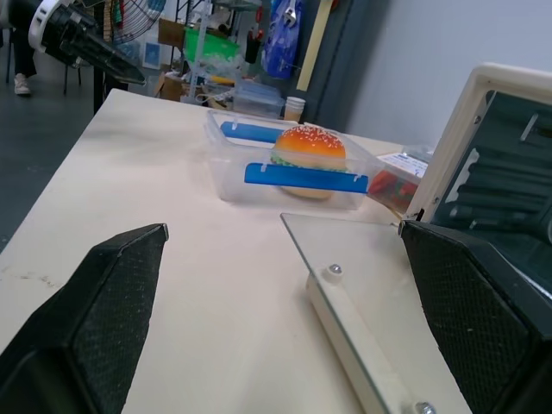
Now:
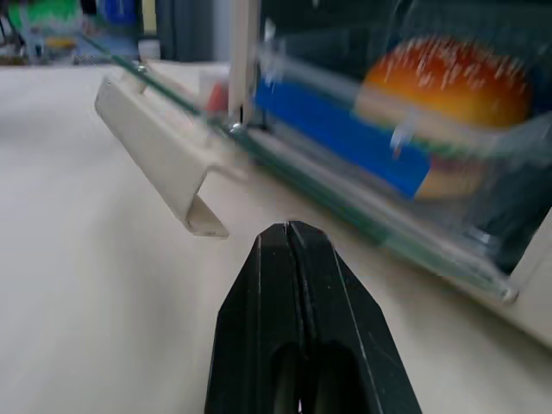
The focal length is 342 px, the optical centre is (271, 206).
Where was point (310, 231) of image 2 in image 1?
on the gripper
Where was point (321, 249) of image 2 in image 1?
on the gripper
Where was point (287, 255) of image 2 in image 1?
on the gripper
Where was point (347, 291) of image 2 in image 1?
on the gripper
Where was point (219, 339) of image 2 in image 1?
on the gripper
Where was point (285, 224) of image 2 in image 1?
on the gripper
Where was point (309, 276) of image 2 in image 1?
on the gripper
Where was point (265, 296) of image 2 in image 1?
on the gripper
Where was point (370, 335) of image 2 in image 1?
on the gripper
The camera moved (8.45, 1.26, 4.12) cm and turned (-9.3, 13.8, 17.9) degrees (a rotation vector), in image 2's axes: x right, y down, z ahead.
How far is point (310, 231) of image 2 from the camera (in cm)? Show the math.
Match in image 1: it moves with the camera, so can't triangulate
Depth by eye ≈ 8.3 cm
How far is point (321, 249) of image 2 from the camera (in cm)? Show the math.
Match in image 1: it moves with the camera, so can't triangulate
Depth by eye ≈ 7.5 cm
